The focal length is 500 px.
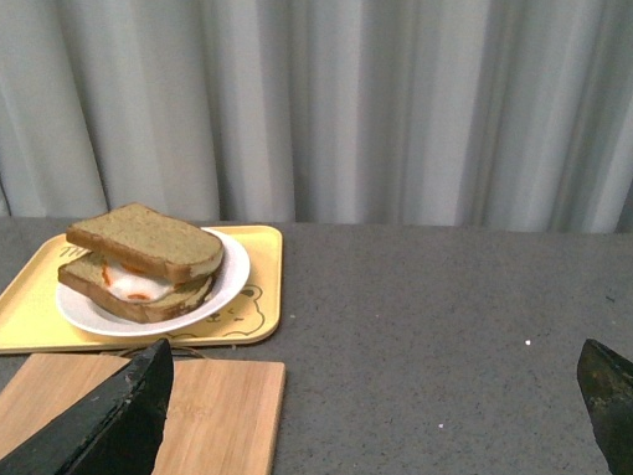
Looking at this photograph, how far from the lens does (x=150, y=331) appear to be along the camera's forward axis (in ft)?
1.533

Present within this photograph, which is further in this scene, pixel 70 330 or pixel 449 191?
pixel 449 191

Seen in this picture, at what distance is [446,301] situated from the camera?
54.9cm

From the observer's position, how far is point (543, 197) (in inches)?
27.02

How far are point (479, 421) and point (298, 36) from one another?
49.7 cm

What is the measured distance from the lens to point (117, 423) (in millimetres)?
77

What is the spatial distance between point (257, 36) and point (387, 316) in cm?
36.6

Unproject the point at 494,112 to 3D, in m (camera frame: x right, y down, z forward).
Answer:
(0.240, -0.169, 0.662)

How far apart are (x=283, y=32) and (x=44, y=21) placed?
28.4 cm

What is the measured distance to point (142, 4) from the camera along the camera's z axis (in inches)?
22.44

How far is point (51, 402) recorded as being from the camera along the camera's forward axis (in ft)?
1.371

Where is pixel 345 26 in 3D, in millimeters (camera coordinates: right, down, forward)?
(36, -258, 603)

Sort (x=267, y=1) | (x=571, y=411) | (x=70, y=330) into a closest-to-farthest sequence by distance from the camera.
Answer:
(x=571, y=411), (x=70, y=330), (x=267, y=1)

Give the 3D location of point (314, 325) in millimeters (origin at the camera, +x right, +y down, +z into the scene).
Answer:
(-2, 93, 520)

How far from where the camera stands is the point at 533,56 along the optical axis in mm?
618

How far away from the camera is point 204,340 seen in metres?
0.497

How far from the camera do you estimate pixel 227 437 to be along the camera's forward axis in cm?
37.1

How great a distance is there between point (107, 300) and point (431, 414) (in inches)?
13.03

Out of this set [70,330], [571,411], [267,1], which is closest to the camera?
[571,411]

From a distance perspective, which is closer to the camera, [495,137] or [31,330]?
[31,330]

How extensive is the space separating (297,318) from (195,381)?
142mm

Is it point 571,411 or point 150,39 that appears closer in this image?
point 571,411

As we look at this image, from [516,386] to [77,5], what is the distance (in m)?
0.651
